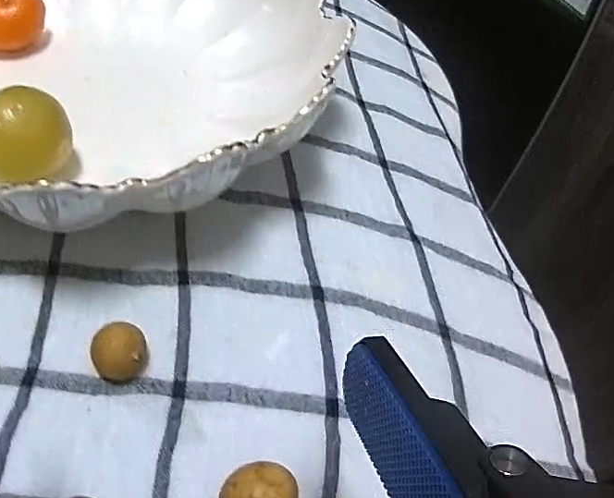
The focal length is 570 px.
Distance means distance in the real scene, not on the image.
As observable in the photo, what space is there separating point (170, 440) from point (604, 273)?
46.6 centimetres

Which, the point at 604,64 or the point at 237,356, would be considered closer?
the point at 237,356

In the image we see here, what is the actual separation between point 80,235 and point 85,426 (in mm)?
95

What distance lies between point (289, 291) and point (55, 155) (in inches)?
4.83

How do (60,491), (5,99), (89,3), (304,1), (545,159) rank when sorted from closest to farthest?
(60,491)
(5,99)
(304,1)
(89,3)
(545,159)

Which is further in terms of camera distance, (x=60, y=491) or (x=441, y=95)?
(x=441, y=95)

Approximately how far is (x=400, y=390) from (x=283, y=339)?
0.143 metres

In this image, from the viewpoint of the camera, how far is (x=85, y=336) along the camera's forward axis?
8.73 inches

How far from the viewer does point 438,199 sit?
0.310 meters

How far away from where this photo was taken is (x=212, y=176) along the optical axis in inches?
8.36

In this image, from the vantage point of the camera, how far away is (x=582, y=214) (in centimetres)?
51.6

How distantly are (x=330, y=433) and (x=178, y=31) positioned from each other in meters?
0.270

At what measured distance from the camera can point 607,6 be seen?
0.407 metres

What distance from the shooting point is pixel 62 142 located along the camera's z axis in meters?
0.236

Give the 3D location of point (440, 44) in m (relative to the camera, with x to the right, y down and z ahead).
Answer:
(0.156, -0.216, 0.590)

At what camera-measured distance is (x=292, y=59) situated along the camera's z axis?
313 millimetres

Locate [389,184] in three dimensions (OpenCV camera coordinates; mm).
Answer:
(46, -34, 310)

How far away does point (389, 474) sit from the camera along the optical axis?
10.0 cm

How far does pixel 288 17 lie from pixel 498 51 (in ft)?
0.975

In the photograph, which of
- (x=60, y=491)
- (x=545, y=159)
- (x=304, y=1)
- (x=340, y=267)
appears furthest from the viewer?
(x=545, y=159)

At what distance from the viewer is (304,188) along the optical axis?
298 mm

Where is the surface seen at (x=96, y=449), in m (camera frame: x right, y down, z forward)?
(-0.074, 0.077, 0.194)

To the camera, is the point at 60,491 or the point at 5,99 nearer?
the point at 60,491
